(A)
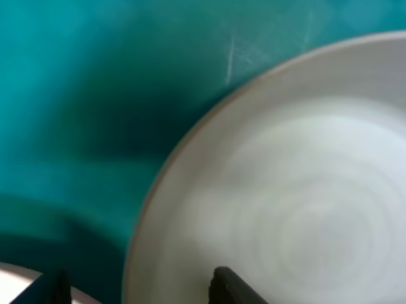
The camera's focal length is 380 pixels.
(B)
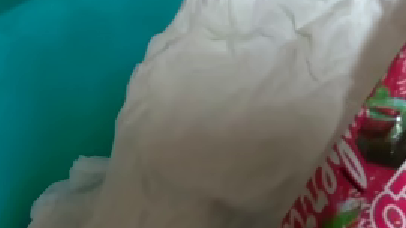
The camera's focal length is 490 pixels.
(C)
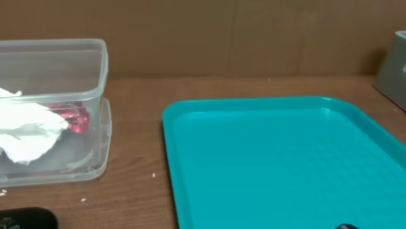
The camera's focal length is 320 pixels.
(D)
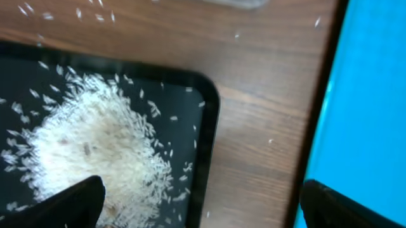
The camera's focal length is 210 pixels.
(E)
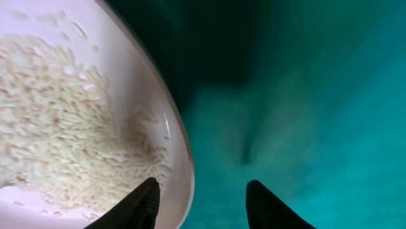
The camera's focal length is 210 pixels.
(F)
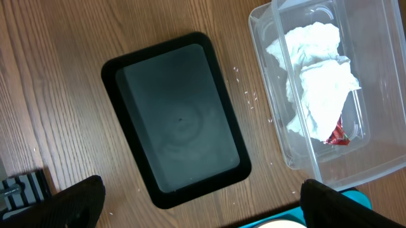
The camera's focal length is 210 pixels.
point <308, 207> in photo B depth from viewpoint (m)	0.079
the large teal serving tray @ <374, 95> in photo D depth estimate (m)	0.210
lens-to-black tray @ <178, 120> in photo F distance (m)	0.387
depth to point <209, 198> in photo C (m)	0.340
